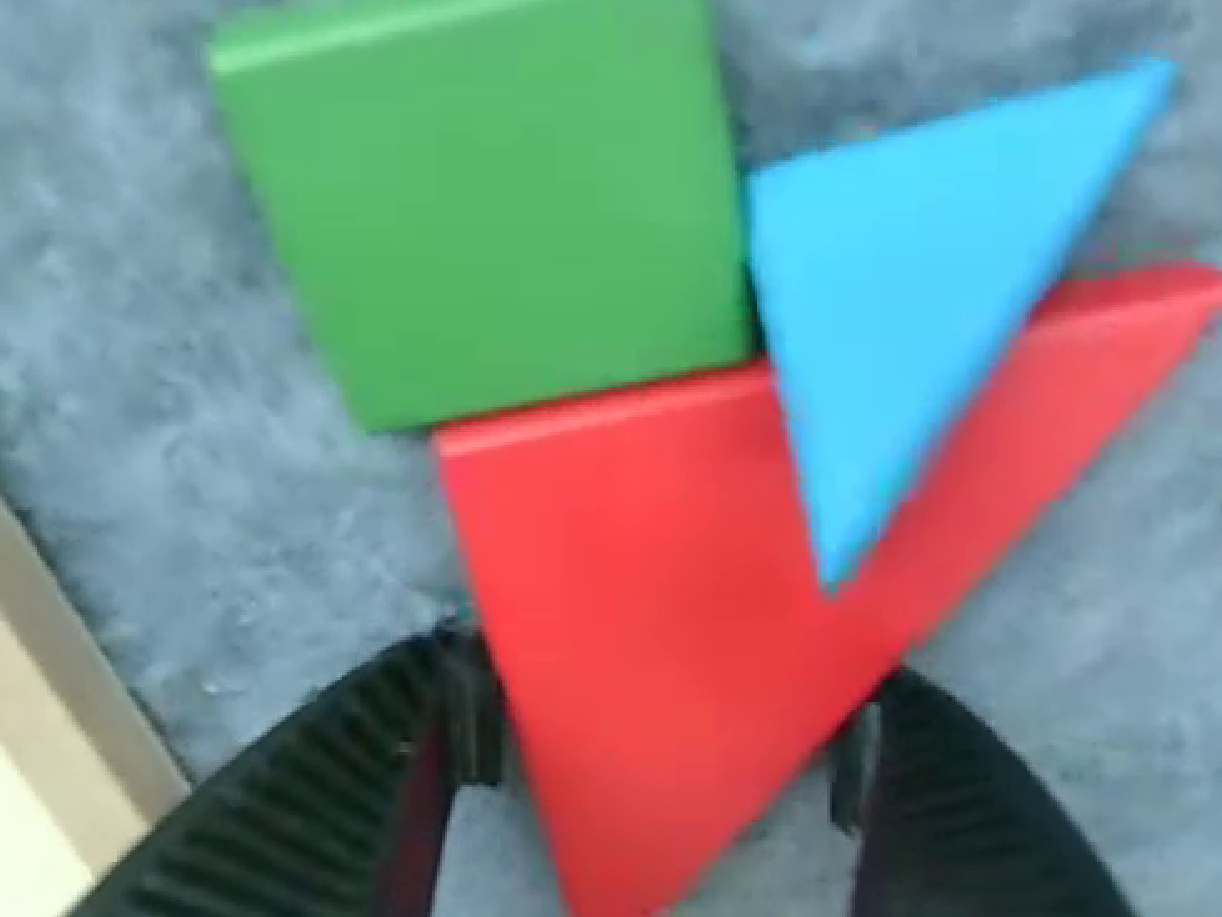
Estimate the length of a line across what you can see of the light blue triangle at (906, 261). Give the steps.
Actual size ≈ 2.4 cm
Opposite edges: (767, 166), (1012, 334)
Size in pixels = √((1012 - 767)² + (334 - 166)²) = 297 px
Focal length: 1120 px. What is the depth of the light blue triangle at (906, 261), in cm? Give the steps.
Distance from the camera = focal length · actual size / size in pixels = 1120 · 2.4 / 297 = 9.1 cm
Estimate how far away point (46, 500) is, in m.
0.112
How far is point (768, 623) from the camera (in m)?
0.107
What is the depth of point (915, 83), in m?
0.094
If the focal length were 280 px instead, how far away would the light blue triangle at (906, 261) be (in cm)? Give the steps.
Distance from the camera = focal length · actual size / size in pixels = 280 · 2.4 / 297 = 2.3 cm
